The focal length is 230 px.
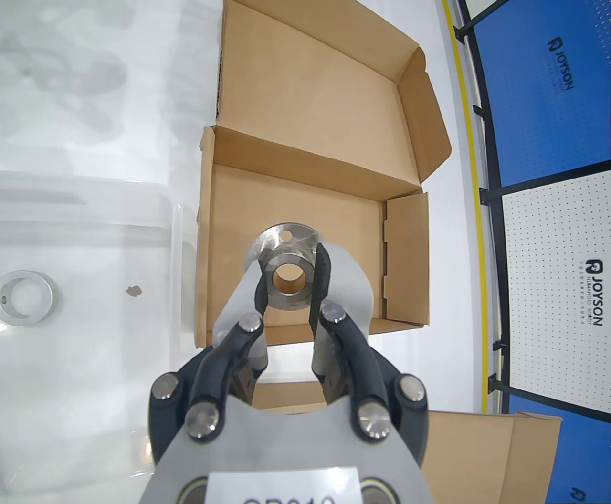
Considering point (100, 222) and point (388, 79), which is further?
point (388, 79)

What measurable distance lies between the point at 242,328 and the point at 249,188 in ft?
0.818

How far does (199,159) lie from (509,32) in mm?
2462

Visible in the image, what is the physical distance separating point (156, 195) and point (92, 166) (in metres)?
0.068

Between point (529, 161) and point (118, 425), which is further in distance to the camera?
point (529, 161)

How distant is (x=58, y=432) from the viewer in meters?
0.201

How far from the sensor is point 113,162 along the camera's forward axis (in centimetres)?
24.1

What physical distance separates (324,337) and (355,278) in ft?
0.092

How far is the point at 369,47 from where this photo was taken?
354mm

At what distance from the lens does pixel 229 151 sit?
26.5 centimetres

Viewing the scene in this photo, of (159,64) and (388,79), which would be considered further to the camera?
(388,79)

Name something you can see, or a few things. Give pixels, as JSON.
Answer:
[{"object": "metal ring", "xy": [26, 298]}, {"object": "metal flanged bushing", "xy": [289, 278]}]

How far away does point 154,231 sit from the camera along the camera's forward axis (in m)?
0.253

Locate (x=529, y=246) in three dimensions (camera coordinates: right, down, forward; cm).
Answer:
(151.6, -3.7, 139.3)

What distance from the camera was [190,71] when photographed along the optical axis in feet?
0.925

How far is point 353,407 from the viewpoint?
0.195 feet

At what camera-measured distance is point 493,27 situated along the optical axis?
57.17 inches

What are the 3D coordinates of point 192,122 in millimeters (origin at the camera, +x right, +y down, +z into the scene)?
(-130, -160, 279)
